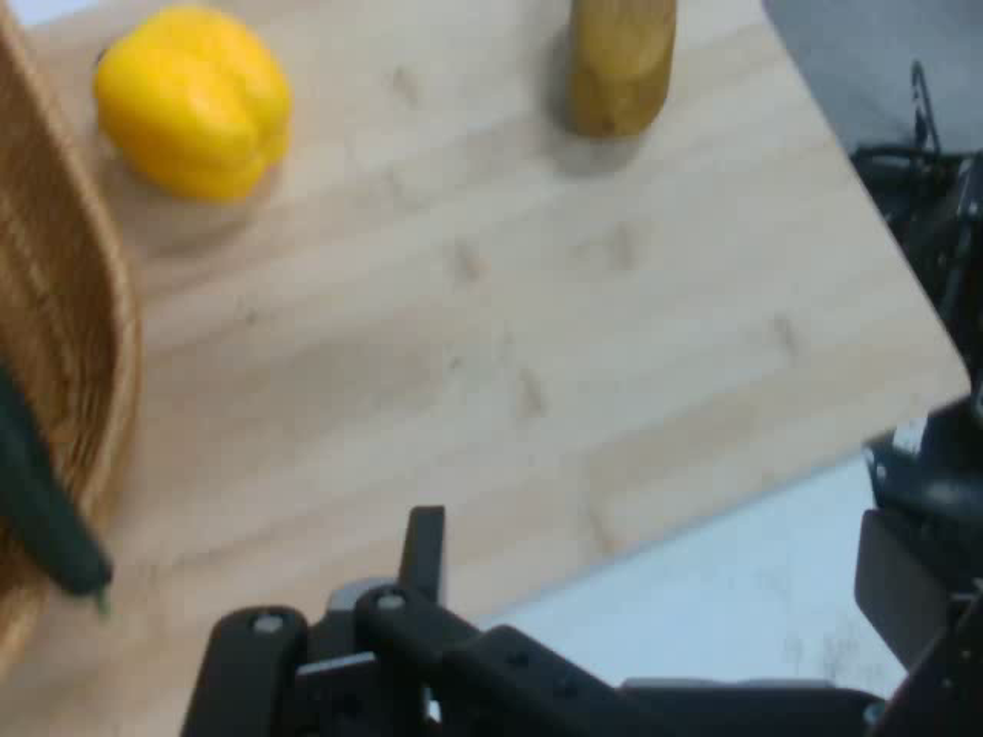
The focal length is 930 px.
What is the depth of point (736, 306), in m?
0.45
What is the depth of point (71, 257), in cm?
41.8
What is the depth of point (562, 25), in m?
0.48
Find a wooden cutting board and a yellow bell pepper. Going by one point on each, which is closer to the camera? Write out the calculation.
Wooden cutting board: at (581, 344), depth ≈ 43.8 cm
Yellow bell pepper: at (192, 92), depth ≈ 38.4 cm
Comparison: 38.4 < 43.8
Answer: yellow bell pepper
